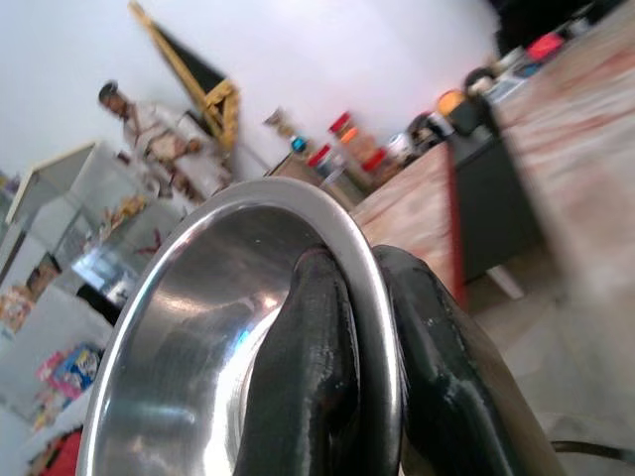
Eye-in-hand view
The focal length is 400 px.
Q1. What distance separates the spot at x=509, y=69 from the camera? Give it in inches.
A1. I'd say 46in.

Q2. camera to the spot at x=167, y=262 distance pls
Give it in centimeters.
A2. 14cm, roughly.

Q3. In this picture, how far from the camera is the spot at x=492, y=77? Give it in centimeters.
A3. Roughly 124cm.

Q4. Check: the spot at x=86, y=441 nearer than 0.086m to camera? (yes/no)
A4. no

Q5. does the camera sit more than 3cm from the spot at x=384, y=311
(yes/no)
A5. yes

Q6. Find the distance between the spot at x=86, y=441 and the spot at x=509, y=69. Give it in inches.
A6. Looks like 52in.

